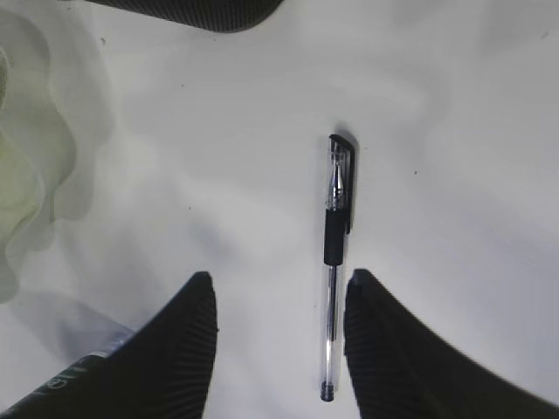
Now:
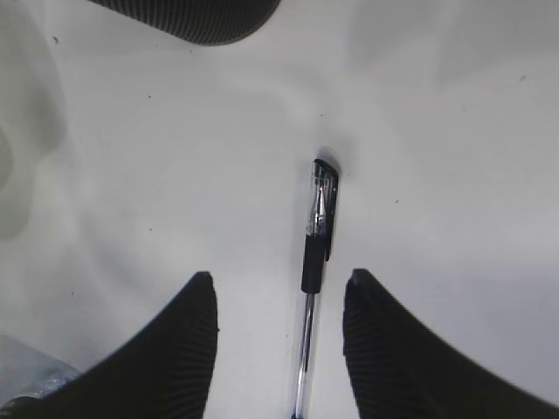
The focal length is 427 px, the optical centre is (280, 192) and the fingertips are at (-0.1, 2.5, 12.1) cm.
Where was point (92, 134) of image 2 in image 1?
[137, 124]
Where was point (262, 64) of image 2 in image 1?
[278, 45]
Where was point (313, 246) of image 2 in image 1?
[333, 220]
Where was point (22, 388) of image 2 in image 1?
[94, 347]
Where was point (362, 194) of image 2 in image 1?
[379, 167]
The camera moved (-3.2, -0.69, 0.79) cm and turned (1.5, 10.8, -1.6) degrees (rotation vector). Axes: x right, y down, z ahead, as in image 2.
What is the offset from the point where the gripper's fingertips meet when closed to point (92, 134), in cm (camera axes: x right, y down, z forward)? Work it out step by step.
Same point in image 1: (137, 124)
Lens distortion: small
With the camera's turn undone = (137, 124) rotated by (-1.5, -10.8, 1.6) degrees = (43, 125)
Disparity in x = 43 - 92 = -49 px
Pixels from centre = 43 - 280 = -237 px
Depth = (focal length × move right - pixels from centre × move ahead) / disparity = (427 × (-3.2) - (-237) × 0.79) / (-49) = (-1366.4 - (-187.23)) / (-49) = -1179.17 / (-49) = 24.1 cm
Right of the camera = (x - centre x) × depth / focal length = (92 - 280) × 24.1 / 427 = -10.6 cm
Down from the camera = (y - centre y) × depth / focal length = (134 - 192) × 24.1 / 427 = -3.3 cm
Offset = (right, down, depth) - fingertips = (-10.6, -3.3, 24.1) - (-0.1, 2.5, 12.1) = (-10.5, -5.8, 12.0) cm
Between the fingers? no
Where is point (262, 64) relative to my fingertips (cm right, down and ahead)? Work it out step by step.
Same point in image 1: (278, 45)
Lens distortion: small
With the camera's turn undone = (278, 45) rotated by (-1.5, -10.8, 1.6) degrees = (201, 54)
Disparity in x = 201 - 262 = -61 px
Pixels from centre = 201 - 280 = -79 px
Depth = (focal length × move right - pixels from centre × move ahead) / disparity = (427 × (-3.2) - (-79) × 0.79) / (-61) = (-1366.4 - (-62.41)) / (-61) = -1303.99 / (-61) = 21.4 cm
Right of the camera = (x - centre x) × depth / focal length = (262 - 280) × 21.4 / 427 = -0.9 cm
Down from the camera = (y - centre y) × depth / focal length = (64 - 192) × 21.4 / 427 = -6.4 cm
Offset = (right, down, depth) - fingertips = (-0.9, -6.4, 21.4) - (-0.1, 2.5, 12.1) = (-0.8, -8.9, 9.3) cm
Between the fingers? no
